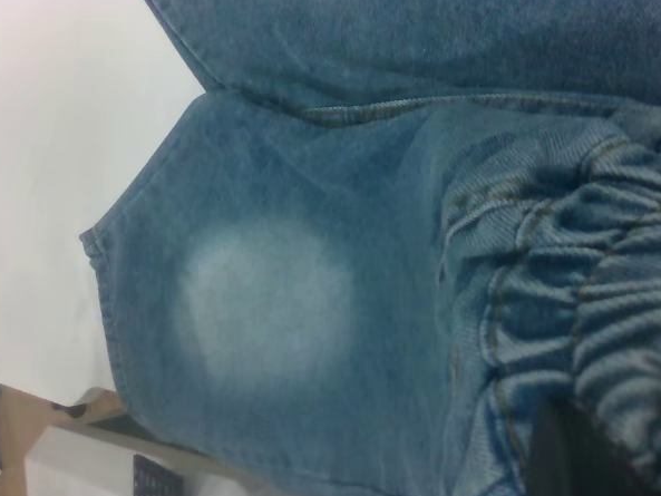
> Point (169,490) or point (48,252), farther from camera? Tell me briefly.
Point (169,490) is farther.
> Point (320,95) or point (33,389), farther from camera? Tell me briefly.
Point (33,389) is farther.
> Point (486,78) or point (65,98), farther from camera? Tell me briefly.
Point (65,98) is farther.
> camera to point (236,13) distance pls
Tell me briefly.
Roughly 0.415 m.
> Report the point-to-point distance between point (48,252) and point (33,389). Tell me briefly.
That's roughly 0.141 m.
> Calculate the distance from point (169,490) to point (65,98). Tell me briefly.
roughly 0.784 m
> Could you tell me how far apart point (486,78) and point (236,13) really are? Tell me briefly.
I get 0.179 m.
